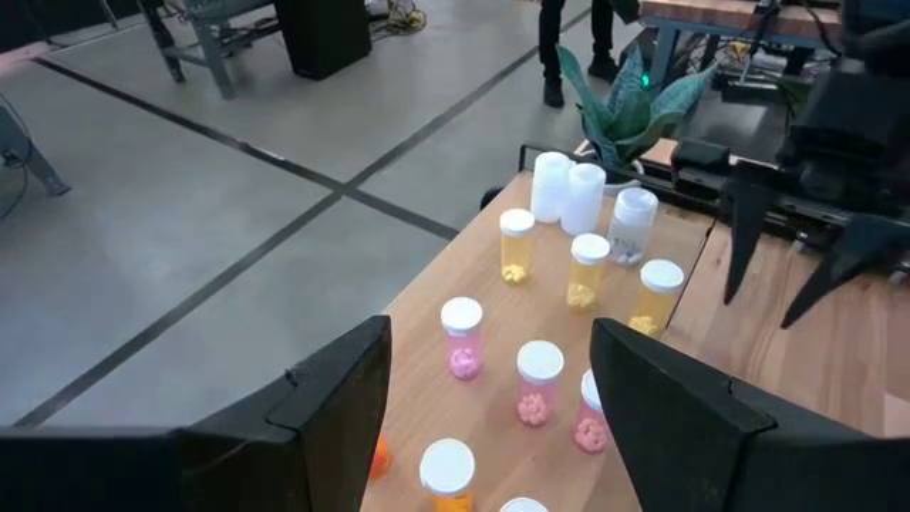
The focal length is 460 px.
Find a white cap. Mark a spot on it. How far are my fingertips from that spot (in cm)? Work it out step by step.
Where the fingertips would meet: at (500, 340), depth ≈ 11.0 cm
White cap: at (447, 462), depth ≈ 22.4 cm
Ahead = object depth - fingertip depth = 22.4 - 11.0 = 11.4 cm
Right of the fingertips ≈ -1.5 cm
Down from the fingertips ≈ 8.0 cm
Distance = sqrt(ahead^2 + right^2 + down^2) = sqrt(11.4^2 + (-1.5)^2 + 8.0^2) = 14.0 cm
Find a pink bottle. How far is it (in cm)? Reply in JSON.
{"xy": [462, 312], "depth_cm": 29.2}
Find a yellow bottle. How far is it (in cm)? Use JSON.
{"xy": [516, 221], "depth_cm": 35.8}
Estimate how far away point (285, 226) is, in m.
2.082
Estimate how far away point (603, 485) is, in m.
0.268
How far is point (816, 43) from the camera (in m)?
1.305
